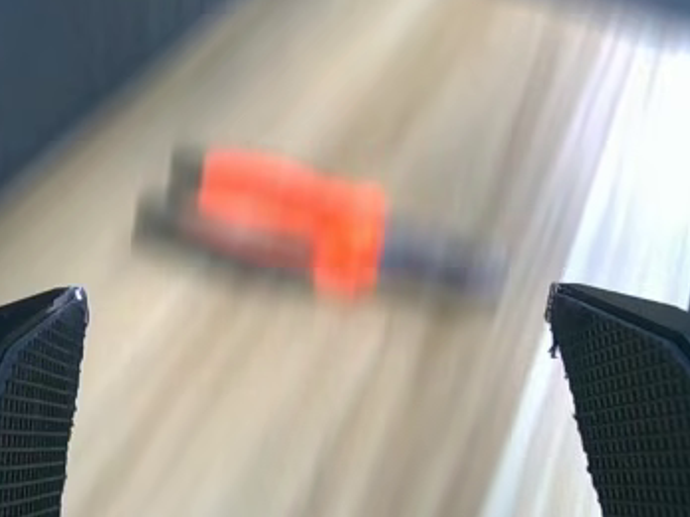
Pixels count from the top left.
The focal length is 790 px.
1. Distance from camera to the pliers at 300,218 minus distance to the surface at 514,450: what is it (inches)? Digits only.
2.0
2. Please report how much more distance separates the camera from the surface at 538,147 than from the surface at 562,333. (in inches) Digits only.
12.2
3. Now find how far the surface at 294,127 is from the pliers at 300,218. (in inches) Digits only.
3.1
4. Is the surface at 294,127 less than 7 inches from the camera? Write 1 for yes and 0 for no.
0
